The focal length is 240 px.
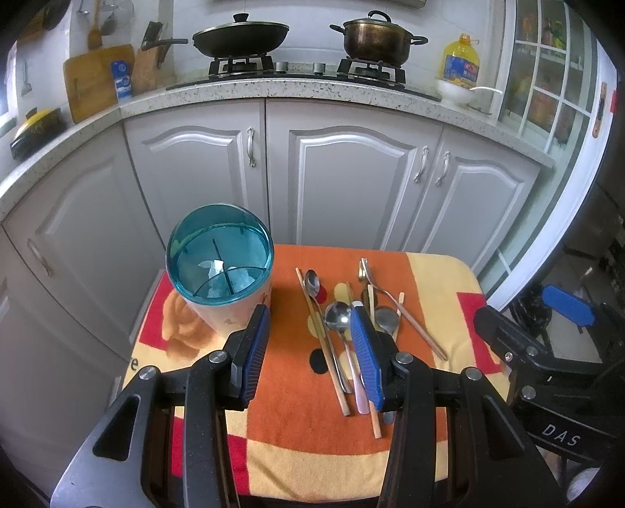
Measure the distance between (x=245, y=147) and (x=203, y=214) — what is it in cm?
37.4

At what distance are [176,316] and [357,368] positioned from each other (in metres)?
0.272

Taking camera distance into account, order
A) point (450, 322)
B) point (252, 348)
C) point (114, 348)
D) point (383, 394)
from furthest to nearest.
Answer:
point (114, 348)
point (450, 322)
point (252, 348)
point (383, 394)

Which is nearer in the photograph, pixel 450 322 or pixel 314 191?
pixel 450 322

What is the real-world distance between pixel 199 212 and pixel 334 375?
0.850 ft

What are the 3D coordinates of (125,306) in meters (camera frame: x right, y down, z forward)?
(-0.612, 0.171, 0.618)

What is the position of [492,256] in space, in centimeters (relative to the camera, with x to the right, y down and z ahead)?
(83.2, 0.6, 85.8)

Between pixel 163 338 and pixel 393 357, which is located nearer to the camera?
pixel 393 357

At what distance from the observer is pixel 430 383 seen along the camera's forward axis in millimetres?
62

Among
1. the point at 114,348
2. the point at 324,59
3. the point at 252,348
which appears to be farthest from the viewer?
the point at 324,59

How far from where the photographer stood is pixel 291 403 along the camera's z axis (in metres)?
0.251

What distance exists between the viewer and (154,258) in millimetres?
803

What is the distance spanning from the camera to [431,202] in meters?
0.653

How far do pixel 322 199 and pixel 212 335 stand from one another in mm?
490

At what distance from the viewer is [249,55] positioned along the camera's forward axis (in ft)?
1.853

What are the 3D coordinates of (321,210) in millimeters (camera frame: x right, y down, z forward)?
(36, -132, 704)

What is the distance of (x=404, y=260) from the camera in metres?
0.425

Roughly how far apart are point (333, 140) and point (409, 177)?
0.237m

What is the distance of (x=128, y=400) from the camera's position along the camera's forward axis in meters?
0.050

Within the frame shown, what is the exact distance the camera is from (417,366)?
71 mm

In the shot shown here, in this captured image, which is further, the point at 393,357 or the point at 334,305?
the point at 334,305

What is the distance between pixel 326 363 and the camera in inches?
11.40

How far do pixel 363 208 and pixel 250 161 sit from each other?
13.65 inches
